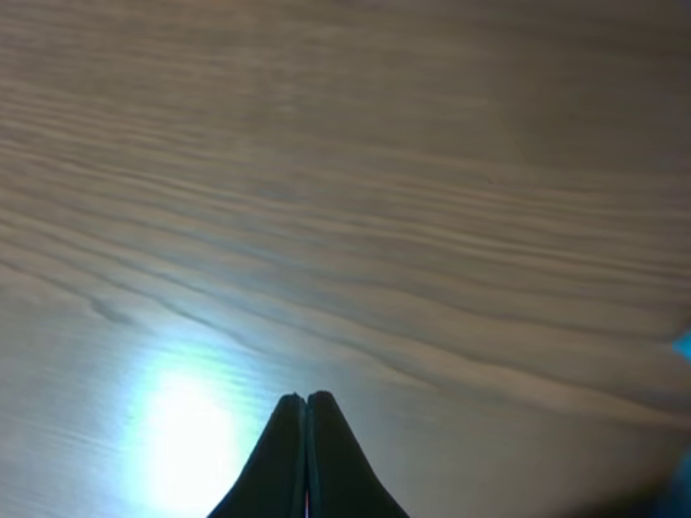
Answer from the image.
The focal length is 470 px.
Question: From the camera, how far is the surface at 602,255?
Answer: 25.9 cm

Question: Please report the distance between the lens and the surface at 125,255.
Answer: 26.8 cm

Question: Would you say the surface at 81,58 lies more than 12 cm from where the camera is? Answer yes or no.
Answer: Yes

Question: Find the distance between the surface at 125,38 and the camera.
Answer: 25.6 cm

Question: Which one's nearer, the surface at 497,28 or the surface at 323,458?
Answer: The surface at 323,458

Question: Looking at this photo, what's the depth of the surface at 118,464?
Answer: 28.2 cm

